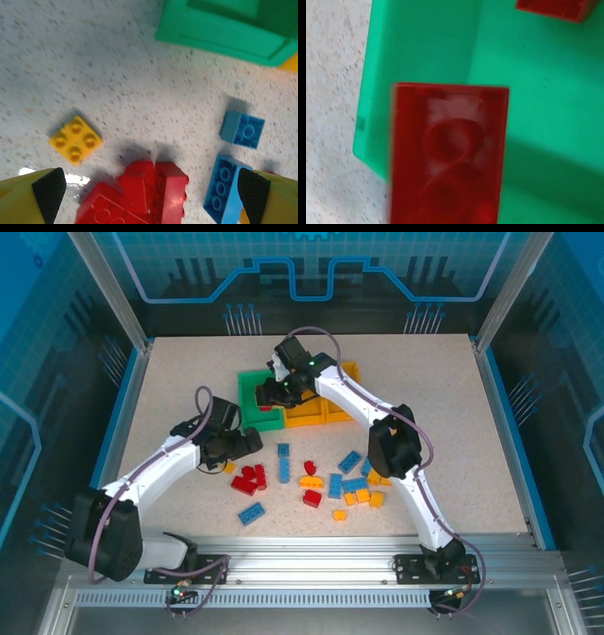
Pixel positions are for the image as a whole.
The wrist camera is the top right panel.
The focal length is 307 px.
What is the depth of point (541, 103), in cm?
16.8
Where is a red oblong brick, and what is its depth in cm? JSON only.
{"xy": [447, 192], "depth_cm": 9.0}
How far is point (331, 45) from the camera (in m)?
0.280
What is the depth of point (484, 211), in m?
0.089
